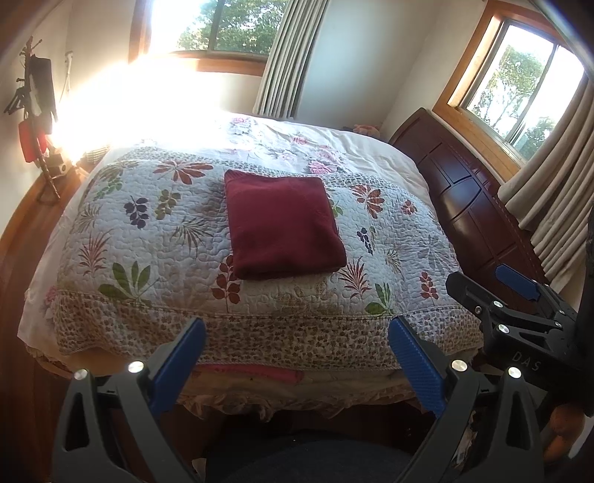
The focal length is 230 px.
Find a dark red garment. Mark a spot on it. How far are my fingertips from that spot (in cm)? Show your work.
Where the fingertips would meet: pixel (296, 312), depth ≈ 13.1 cm
Dark red garment: pixel (283, 230), depth ≈ 45.8 cm
Ahead = object depth - fingertip depth = 45.8 - 13.1 = 32.7 cm
Right of the fingertips ≈ -2.8 cm
Down from the fingertips ≈ -7.9 cm
Distance = sqrt(ahead^2 + right^2 + down^2) = sqrt(32.7^2 + (-2.8)^2 + (-7.9)^2) = 33.8 cm
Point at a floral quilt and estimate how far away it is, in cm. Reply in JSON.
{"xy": [147, 260], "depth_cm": 41.0}
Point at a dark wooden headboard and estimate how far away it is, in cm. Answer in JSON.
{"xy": [485, 235], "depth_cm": 88.6}
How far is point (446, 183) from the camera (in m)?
1.174
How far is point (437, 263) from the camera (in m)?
0.674
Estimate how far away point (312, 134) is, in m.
1.331
